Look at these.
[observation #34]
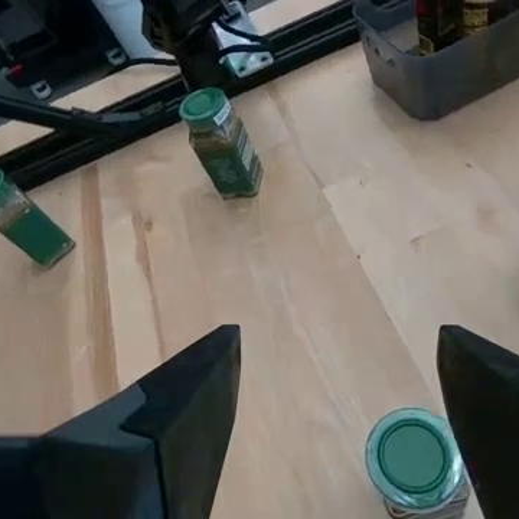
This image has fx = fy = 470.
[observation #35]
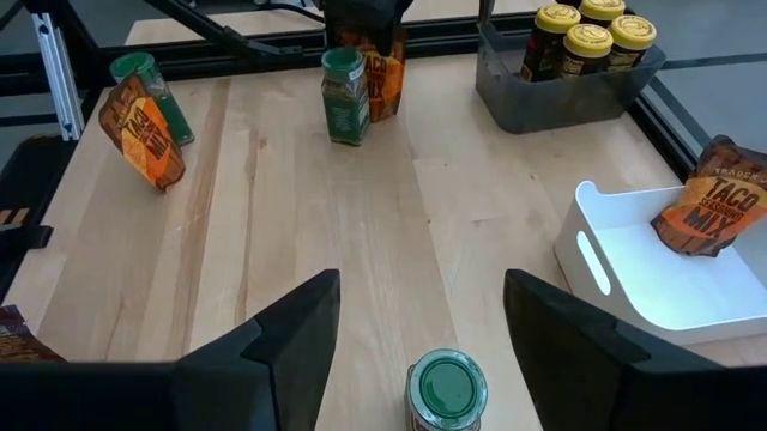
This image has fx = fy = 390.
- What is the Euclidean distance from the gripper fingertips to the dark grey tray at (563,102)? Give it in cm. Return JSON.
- {"result_cm": 43.0}
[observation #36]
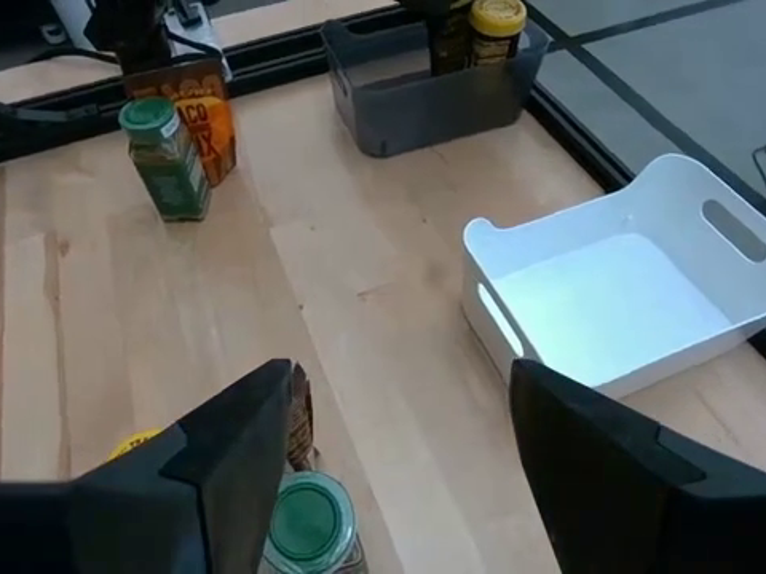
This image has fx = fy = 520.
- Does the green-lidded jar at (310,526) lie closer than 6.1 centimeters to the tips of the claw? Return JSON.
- {"result": false}
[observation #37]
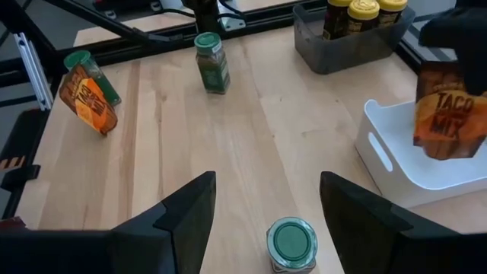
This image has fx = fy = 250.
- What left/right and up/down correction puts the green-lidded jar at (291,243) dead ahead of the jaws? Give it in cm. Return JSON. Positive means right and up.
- {"right_cm": 3.1, "up_cm": -10.8}
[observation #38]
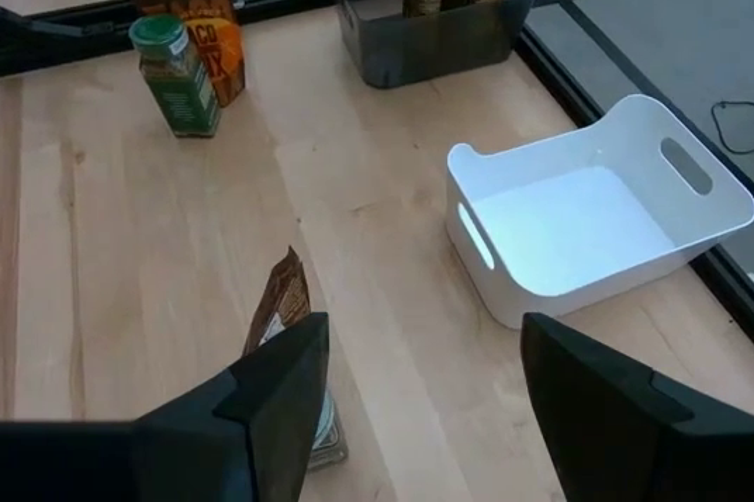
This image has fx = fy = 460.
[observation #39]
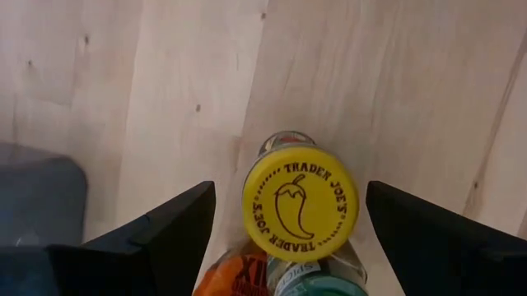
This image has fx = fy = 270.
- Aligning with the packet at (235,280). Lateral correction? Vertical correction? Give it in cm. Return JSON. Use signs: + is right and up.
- {"right_cm": -2.9, "up_cm": -7.6}
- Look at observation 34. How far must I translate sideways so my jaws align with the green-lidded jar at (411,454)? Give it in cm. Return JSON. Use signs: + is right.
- {"right_cm": 4.3}
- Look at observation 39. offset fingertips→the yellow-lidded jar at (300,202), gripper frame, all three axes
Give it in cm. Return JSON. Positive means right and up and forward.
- {"right_cm": 0.4, "up_cm": 0.0, "forward_cm": -0.4}
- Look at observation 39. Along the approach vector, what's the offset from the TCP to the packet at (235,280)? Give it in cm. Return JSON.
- {"result_cm": 3.0}
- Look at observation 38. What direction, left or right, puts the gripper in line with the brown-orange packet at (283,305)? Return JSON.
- {"result": "left"}
